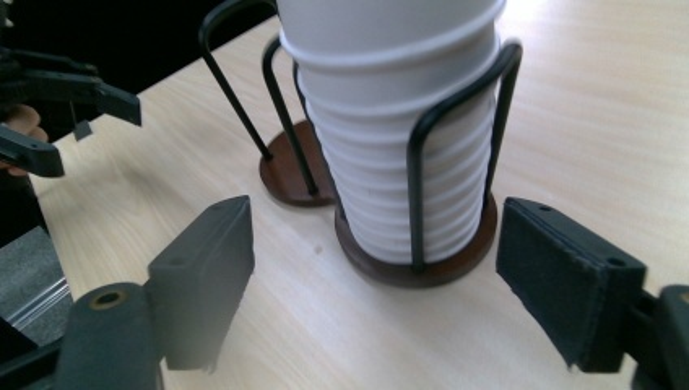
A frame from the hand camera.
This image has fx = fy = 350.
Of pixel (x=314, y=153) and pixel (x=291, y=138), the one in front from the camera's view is pixel (x=291, y=138).
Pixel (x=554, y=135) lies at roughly 0.272m from the camera.
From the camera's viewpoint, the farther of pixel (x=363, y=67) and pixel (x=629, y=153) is pixel (x=629, y=153).
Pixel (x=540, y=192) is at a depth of 0.242m.
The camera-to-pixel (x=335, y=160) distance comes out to 0.168m.
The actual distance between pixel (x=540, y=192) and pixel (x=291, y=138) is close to 0.173m.
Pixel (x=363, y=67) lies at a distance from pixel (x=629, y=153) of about 0.233m.
